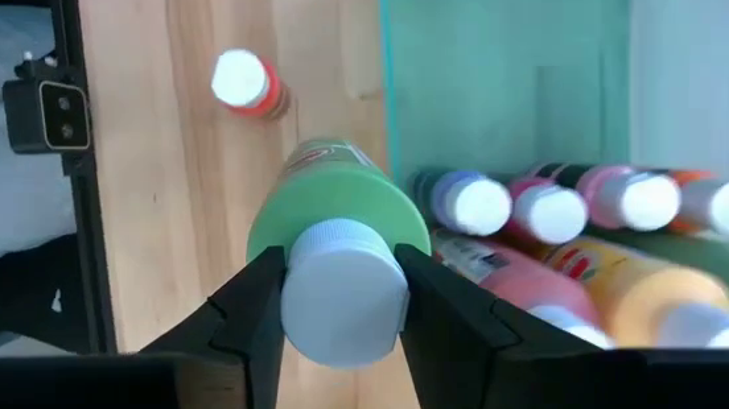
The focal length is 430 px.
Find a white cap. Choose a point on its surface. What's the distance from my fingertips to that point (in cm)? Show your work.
Where the fingertips would meet: at (348, 268), depth: about 10.9 cm
White cap: at (345, 289), depth: about 8.6 cm
Forward = object depth - fingertip depth = 8.6 - 10.9 = -2.3 cm
Right of the fingertips: about -0.3 cm
Down from the fingertips: about 0.1 cm
Total distance = sqrt(forward^2 + right^2 + down^2) = sqrt((-2.3)^2 + (-0.3)^2 + 0.1^2) = 2.3 cm
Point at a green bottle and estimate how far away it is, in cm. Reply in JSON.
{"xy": [700, 251], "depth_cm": 20.4}
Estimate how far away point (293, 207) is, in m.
0.109
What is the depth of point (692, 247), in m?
0.209
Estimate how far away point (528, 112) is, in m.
0.298
